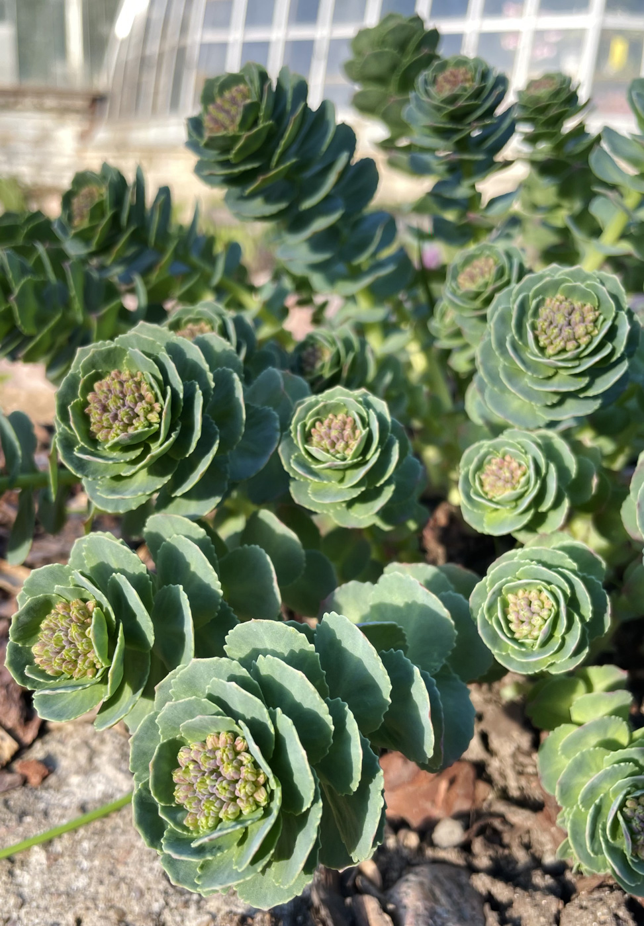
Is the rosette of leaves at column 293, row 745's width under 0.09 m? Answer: Yes
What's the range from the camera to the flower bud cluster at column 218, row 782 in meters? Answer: Roughly 0.19 m
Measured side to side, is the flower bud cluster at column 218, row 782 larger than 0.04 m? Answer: No
